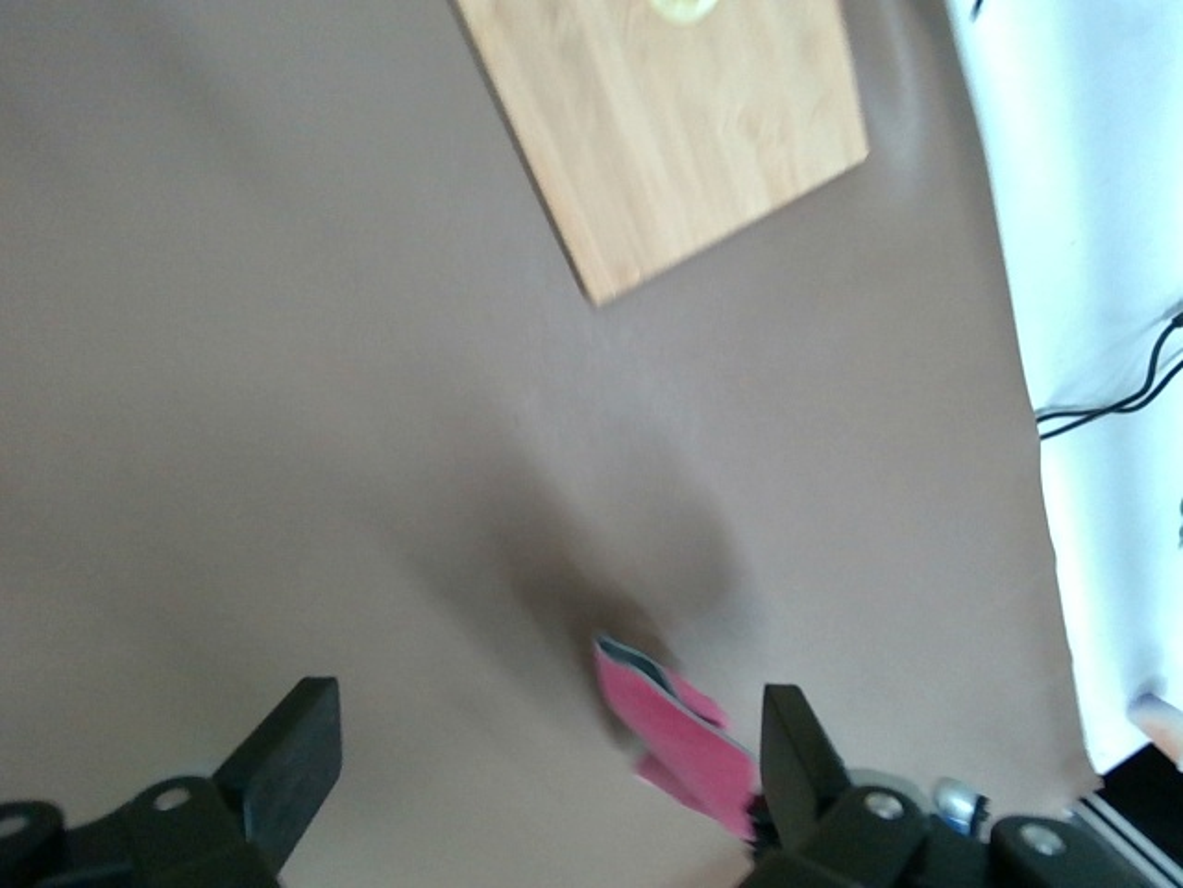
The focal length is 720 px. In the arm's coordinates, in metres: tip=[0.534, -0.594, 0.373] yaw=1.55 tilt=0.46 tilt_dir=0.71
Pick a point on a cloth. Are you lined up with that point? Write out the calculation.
Cloth: pixel (673, 731)
Going straight down, the gripper lands at: (406, 331)
Gap right in the image ≈ 0.157 m
Gap up in the image ≈ -0.311 m
Image right, in the arm's axes = (cos(yaw), sin(yaw)) = (cos(1.55), sin(1.55)) = (0.021, 1.000)
Image up, in the arm's axes = (-sin(yaw), cos(yaw)) = (-1.000, 0.021)
Move = gap right * image right + gap up * image up = 0.157 * (0.021, 1.000) + (-0.311) * (-1.000, 0.021) = (0.314, 0.150) m
New position = tip + move = (0.534, -0.594) + (0.314, 0.150) = (0.848, -0.444) m
Length of the move = sqrt(0.314^2 + 0.150^2) = 0.348 m
Lined up (within 0.02 m)? 0.348 >= 0.02, so no
